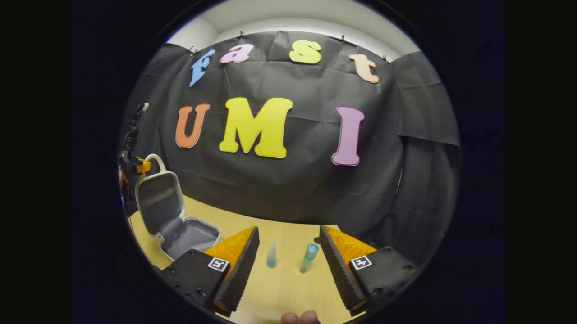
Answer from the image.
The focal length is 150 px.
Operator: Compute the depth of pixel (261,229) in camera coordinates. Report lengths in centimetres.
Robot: 72.6cm.
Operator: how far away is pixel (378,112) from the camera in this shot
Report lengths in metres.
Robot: 0.674m.
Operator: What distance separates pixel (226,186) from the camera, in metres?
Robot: 0.830m.
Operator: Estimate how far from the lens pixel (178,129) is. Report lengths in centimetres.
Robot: 77.8cm.
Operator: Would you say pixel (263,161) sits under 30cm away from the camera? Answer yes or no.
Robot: No.
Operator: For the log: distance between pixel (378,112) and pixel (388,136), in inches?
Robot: 7.0in.
